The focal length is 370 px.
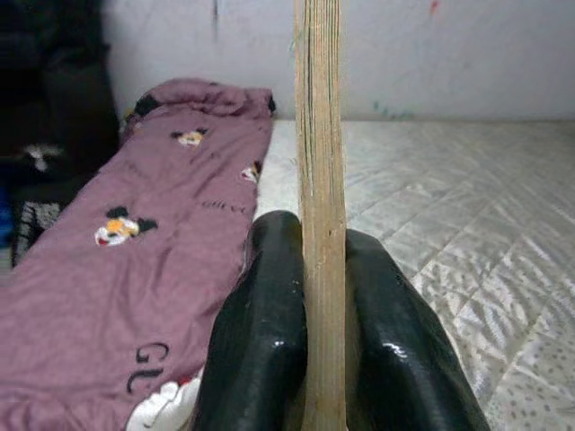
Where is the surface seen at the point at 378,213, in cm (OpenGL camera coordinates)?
(20.9, 0.0, -84.4)

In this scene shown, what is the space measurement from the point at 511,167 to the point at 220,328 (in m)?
1.227

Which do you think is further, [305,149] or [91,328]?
[91,328]

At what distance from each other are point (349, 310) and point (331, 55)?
0.170 feet

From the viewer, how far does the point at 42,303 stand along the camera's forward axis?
1.924ft

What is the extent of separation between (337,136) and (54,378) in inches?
21.95

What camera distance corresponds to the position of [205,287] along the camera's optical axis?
1.978 feet

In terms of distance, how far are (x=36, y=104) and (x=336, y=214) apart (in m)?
1.216

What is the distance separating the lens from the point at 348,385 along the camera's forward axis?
0.064m

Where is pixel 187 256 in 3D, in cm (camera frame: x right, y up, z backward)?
(-18.8, -8.1, -68.1)

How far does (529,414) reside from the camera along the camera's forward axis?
1.493 ft

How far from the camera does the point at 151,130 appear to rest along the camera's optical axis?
1.202 meters

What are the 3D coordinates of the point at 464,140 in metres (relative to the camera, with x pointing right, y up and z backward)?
(0.609, 0.251, -1.257)

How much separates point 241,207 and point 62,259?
362 mm

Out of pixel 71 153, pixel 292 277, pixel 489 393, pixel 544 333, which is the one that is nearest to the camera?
pixel 292 277

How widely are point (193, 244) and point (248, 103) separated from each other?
0.727 metres

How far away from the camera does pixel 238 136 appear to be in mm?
1153

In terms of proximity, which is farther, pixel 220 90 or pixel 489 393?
pixel 220 90

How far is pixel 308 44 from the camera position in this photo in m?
0.077

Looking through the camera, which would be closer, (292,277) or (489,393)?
(292,277)

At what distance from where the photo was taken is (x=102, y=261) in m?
0.676

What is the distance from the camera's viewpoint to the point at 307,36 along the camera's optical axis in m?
0.078

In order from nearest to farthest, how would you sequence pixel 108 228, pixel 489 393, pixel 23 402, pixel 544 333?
pixel 23 402 → pixel 489 393 → pixel 544 333 → pixel 108 228
